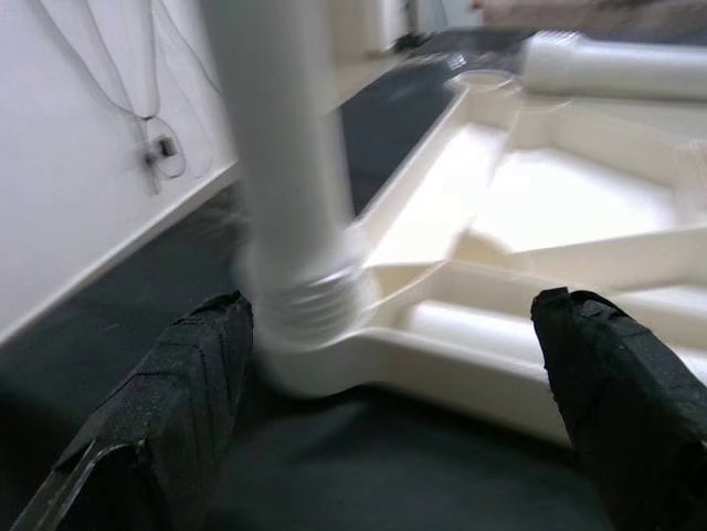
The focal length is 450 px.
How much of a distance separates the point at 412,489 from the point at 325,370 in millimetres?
54

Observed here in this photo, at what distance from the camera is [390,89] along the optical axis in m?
0.505

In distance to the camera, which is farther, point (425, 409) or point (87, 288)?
point (87, 288)

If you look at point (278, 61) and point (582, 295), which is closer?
point (582, 295)

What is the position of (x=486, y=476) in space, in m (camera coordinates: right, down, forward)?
(0.045, 0.074, 0.152)

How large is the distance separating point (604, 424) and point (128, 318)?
0.229 metres

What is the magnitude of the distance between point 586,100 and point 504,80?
0.062 metres

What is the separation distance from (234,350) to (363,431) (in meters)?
0.097

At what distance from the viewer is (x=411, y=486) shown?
0.500ft

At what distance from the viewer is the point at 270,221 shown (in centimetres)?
15.3

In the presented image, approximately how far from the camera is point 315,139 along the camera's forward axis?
0.143 metres

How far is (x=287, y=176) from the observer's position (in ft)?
0.474

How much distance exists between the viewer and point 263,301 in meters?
0.170

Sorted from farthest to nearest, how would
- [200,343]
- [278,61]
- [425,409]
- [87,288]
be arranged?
[87,288], [425,409], [278,61], [200,343]

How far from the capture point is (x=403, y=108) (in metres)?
0.451

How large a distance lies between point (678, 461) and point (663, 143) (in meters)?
0.282

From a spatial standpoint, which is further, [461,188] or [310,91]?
[461,188]

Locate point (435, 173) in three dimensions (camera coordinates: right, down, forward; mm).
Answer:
(56, -60, 310)

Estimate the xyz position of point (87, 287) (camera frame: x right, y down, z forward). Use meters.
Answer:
(-0.158, 0.016, 0.263)

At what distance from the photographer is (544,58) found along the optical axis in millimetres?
336

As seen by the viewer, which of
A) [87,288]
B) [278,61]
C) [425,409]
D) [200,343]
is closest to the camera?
[200,343]

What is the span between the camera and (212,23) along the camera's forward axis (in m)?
0.121

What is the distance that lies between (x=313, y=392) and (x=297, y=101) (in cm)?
11.3
